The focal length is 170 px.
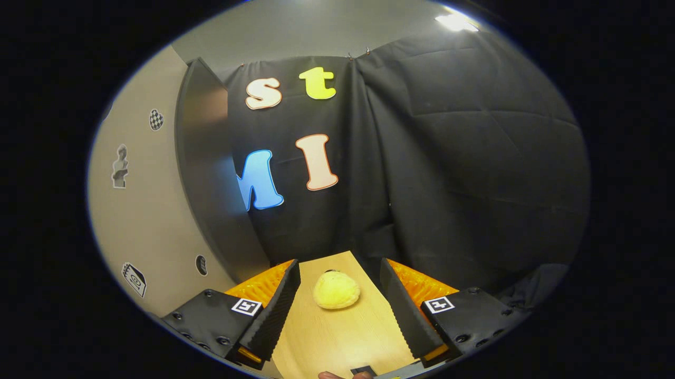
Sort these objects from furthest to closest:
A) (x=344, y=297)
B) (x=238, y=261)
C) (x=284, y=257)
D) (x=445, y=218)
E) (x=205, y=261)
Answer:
(x=284, y=257) > (x=445, y=218) > (x=344, y=297) > (x=238, y=261) > (x=205, y=261)

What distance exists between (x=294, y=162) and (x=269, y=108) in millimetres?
348

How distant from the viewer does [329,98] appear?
77.1 cm

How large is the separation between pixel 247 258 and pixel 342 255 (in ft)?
1.597

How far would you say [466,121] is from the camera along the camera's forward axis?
1.348 feet

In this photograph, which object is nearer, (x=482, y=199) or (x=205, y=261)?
(x=205, y=261)

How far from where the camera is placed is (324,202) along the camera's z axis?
828 millimetres

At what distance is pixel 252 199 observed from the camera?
688 millimetres

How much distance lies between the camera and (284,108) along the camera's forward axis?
2.318ft

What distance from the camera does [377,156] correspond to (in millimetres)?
766

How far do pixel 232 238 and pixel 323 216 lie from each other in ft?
1.670

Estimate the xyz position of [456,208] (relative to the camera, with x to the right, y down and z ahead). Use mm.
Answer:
(436, 65, 511)

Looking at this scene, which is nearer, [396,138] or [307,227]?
[396,138]

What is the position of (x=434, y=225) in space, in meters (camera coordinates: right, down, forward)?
(0.388, 0.148, 0.589)

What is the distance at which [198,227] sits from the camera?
232 millimetres

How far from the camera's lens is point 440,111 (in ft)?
1.562

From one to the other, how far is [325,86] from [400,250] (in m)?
1.073

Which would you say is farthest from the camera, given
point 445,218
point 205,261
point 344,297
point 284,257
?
point 284,257

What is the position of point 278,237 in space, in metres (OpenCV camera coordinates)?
(-0.296, 0.248, 0.765)

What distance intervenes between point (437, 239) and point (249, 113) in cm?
106.0

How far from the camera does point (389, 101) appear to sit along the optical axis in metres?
0.631

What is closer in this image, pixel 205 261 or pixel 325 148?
pixel 205 261

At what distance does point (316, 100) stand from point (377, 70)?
37.3cm
